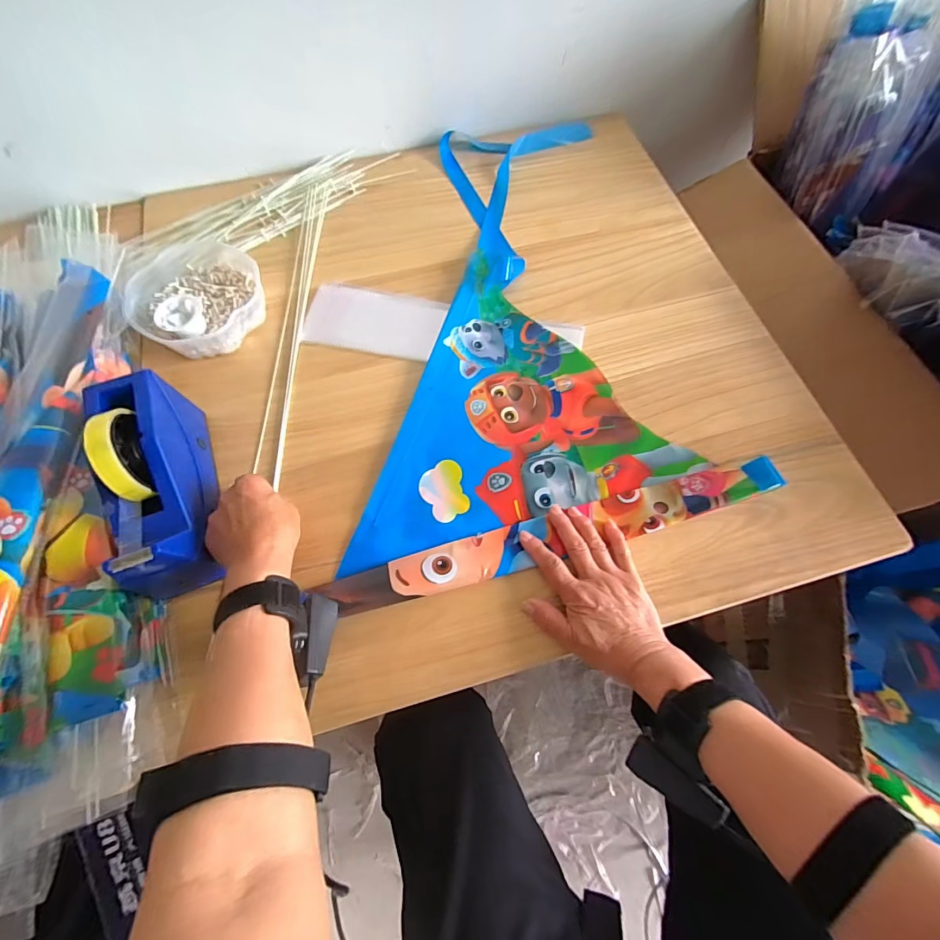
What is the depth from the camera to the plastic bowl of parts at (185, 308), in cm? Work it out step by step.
Edge pixels: (122, 301), (265, 301)
Actual size across the line of sight ≈ 18.4 cm
Size in pixels = 265 − 122 = 143 px
Focal length ≈ 430 px
Distance = focal length × actual size / size in pixels = 430 × 18.4 / 143 = 55.3 cm
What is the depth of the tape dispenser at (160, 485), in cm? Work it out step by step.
Edge pixels: (132, 372), (172, 599)
Actual size across the line of sight ≈ 22.1 cm
Size in pixels = √((172 − 132)² + (599 − 372)²) = 230 px
Distance = focal length × actual size / size in pixels = 430 × 22.1 / 230 = 41.3 cm
